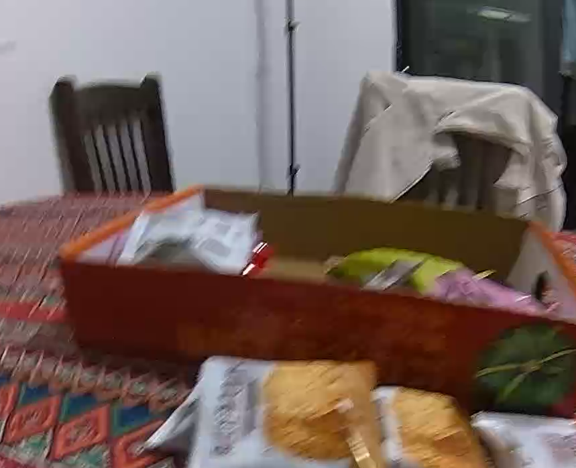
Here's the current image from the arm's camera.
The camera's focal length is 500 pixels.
Q: How far away from the viewer does the spot at pixel <257, 109> sit? [cm] Return JSON.
A: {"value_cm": 192.2}
Q: Is it the case that the spot at pixel <403, 431> lies farther from the camera than the spot at pixel <274, 123>? Return JSON.
A: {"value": false}
Q: Which is farther away in this picture, the spot at pixel <432, 271> or the spot at pixel <312, 381>? Return JSON.
A: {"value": "spot at pixel <432, 271>"}
Q: Is the spot at pixel <222, 387> more distant from the camera than 40 centimeters? Return JSON.
A: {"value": false}
Q: the depth at the spot at pixel <352, 408>? [cm] Return JSON.
A: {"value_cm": 20.4}
Q: Any idea how far the spot at pixel <403, 431> is from the spot at pixel <257, 109>? [cm] Return JSON.
A: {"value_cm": 181.9}
